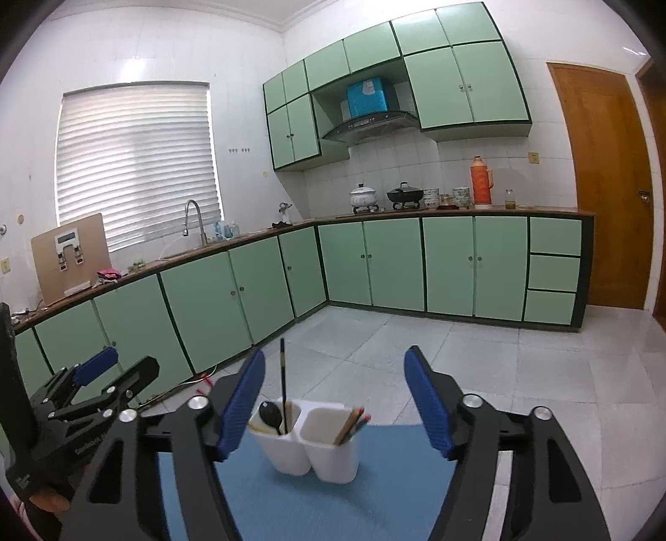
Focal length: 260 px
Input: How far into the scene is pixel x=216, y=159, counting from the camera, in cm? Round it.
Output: Close to 196 cm.
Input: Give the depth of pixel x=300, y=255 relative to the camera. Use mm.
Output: 2089 mm from the camera.
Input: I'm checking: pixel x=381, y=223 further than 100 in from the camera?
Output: Nope
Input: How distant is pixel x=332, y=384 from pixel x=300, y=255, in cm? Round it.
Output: Estimated: 112 cm.
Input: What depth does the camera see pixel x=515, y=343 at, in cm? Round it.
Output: Close to 125 cm.
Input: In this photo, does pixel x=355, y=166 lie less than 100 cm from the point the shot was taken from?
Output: Nope
